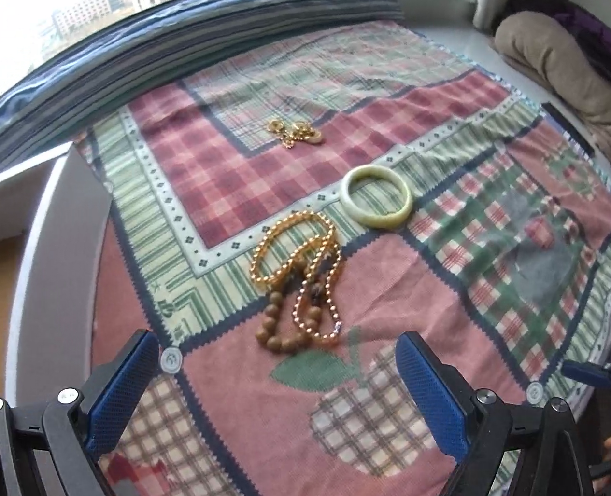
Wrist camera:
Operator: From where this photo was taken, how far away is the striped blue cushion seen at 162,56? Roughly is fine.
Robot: 39 centimetres
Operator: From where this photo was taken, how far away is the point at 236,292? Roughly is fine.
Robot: 26 centimetres
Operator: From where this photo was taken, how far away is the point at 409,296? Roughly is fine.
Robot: 25 centimetres
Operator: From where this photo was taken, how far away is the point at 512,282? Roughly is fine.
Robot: 26 centimetres
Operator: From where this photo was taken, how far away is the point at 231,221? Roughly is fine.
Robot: 29 centimetres
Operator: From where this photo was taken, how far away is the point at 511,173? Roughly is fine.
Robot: 33 centimetres
